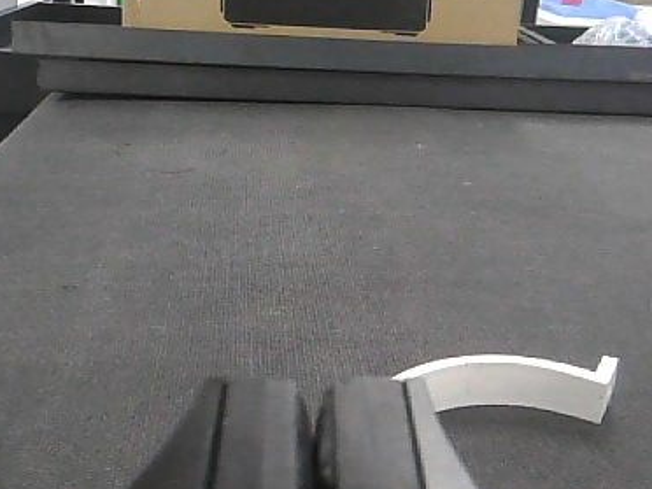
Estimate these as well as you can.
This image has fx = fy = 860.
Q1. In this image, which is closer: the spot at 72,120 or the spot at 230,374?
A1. the spot at 230,374

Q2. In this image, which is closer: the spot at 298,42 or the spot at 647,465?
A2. the spot at 647,465

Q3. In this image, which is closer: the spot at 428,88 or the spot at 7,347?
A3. the spot at 7,347

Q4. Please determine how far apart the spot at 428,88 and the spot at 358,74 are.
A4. 3.3 inches

